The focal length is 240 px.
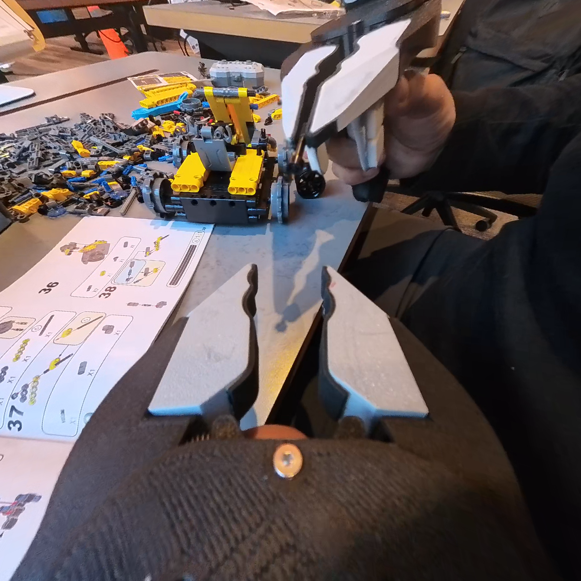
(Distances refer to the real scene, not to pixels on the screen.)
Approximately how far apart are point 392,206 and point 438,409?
59.08 inches

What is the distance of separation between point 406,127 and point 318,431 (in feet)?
0.74

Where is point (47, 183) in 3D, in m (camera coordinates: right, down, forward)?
(-0.258, -0.114, 0.259)

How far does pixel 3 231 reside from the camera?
221 millimetres

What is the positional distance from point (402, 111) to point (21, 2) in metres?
2.02

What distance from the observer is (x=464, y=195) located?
0.36m

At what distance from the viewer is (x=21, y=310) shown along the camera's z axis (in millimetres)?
162

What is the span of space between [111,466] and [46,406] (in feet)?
0.38

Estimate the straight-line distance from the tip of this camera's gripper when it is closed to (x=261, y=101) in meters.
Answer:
0.43

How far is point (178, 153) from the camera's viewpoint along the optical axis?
25.7 centimetres

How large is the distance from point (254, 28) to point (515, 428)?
0.83 meters

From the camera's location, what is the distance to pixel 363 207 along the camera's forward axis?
258mm

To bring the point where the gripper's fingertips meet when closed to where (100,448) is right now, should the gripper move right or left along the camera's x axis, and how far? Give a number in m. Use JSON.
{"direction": "left", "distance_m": 0.043}

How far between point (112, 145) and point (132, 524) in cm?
40.6

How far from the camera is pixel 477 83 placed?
2.453 ft

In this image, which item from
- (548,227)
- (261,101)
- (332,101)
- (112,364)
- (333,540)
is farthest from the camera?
(261,101)

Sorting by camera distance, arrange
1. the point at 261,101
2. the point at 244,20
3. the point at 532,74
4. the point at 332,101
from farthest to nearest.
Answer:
the point at 532,74 → the point at 244,20 → the point at 261,101 → the point at 332,101

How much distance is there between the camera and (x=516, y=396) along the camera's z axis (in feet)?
0.46

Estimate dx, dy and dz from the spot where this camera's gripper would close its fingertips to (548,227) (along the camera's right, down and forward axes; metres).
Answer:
(0.167, -0.026, 0.005)

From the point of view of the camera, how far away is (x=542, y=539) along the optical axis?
0.12 metres

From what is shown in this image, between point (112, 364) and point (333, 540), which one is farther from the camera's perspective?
point (112, 364)

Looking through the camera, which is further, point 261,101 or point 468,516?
point 261,101

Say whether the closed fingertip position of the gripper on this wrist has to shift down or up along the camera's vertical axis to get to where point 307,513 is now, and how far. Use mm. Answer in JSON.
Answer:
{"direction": "down", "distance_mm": 54}

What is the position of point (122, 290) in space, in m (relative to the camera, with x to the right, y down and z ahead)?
(-0.123, 0.000, 0.179)

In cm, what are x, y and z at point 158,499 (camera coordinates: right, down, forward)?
(-2.4, 3.8, 4.5)

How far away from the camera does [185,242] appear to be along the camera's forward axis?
0.22 m

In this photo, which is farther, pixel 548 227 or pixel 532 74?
pixel 532 74
